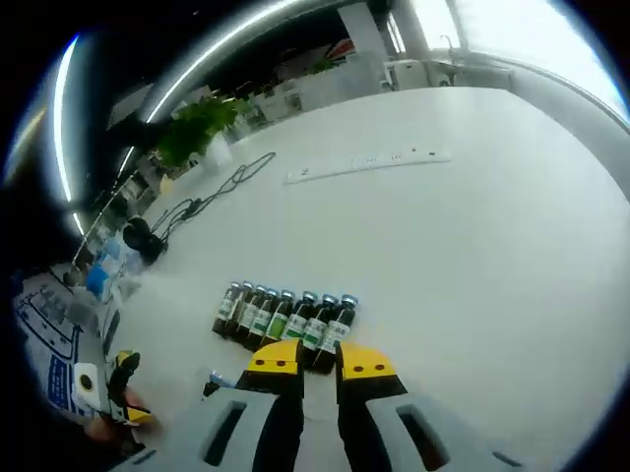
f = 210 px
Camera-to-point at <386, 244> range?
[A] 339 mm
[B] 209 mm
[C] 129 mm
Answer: [B]
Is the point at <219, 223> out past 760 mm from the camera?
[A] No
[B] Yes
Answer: [A]
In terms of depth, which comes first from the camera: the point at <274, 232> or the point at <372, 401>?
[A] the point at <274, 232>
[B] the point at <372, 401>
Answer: [B]
